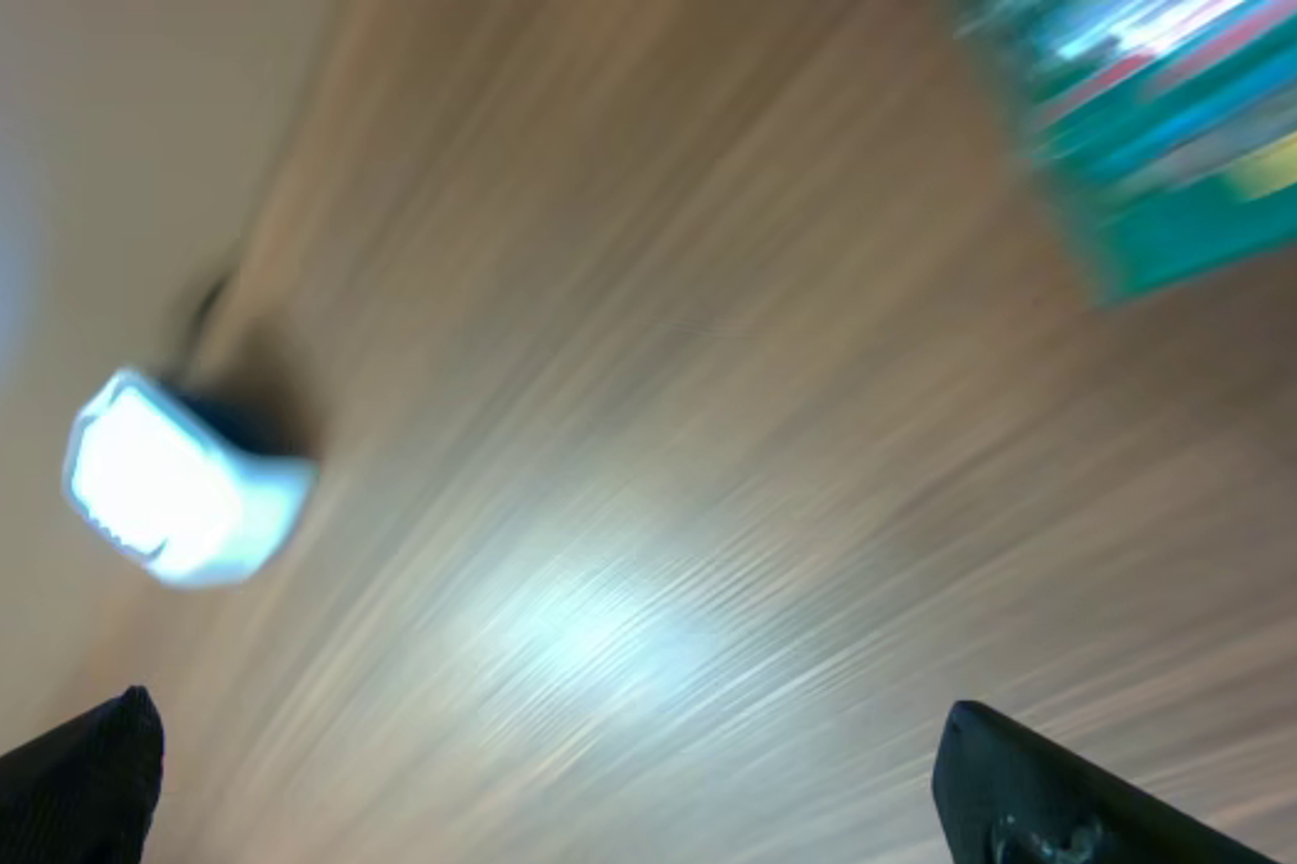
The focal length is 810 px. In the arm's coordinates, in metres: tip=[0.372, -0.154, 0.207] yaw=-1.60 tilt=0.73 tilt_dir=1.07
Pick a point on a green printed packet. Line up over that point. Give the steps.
Green printed packet: pixel (1186, 137)
Going straight down, the gripper lands at: (962, 487)
Offset right in the image ≈ 0.050 m
Offset up in the image ≈ 0.102 m
Image right, in the arm's axes = (cos(yaw), sin(yaw)) = (cos(-1.60), sin(-1.60)) = (-0.029, -1.000)
Image up, in the arm's axes = (-sin(yaw), cos(yaw)) = (1.000, -0.029)
Move = offset right × image right + offset up × image up = 0.050 × (-0.029, -1.000) + 0.102 × (1.000, -0.029) = (0.101, -0.053) m
New position = tip + move = (0.372, -0.154) + (0.101, -0.053) = (0.473, -0.207) m
Distance to move = √(0.101² + (-0.053)²) = 0.114 m
Lined up already (within 0.02 m)? 0.114 ≥ 0.02, so no
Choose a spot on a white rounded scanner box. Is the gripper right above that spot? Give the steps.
White rounded scanner box: pixel (181, 483)
Going straight down, the gripper lands at: (962, 487)
Offset right in the image ≈ -0.416 m
Offset up in the image ≈ -0.038 m
Image right, in the arm's axes = (cos(yaw), sin(yaw)) = (cos(-1.60), sin(-1.60)) = (-0.029, -1.000)
Image up, in the arm's axes = (-sin(yaw), cos(yaw)) = (1.000, -0.029)
Move = offset right × image right + offset up × image up = -0.416 × (-0.029, -1.000) + (-0.038) × (1.000, -0.029) = (-0.026, 0.417) m
New position = tip + move = (0.372, -0.154) + (-0.026, 0.417) = (0.346, 0.263) m
Distance to move = √((-0.026)² + 0.417²) = 0.418 m
Lined up (within 0.02 m)? 0.418 ≥ 0.02, so no
